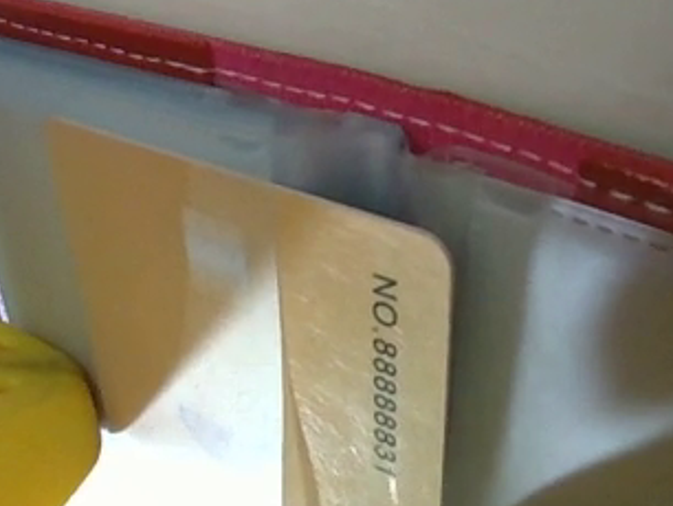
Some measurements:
### Quick one: how much further out is pixel <192, 474> than pixel <592, 452>? [centimetres] Answer in JSON.
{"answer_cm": 4.0}

### Please estimate how far pixel <401, 82> lies from pixel <183, 353>. [centimetres] Answer in JSON.
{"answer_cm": 4.6}

### camera to pixel <119, 489> distance pls
[centimetres] Answer in JSON.
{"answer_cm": 13.7}

### What's the depth of pixel <183, 353> in this frame? [centimetres] Answer in JSON.
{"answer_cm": 10.7}

### How distant is pixel <119, 489> from pixel <23, 262>? [centimetres] Answer in JSON.
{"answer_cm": 4.0}

### Relative to the camera, is pixel <328, 300> farther off than pixel <23, 262>? Answer in JSON.
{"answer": false}

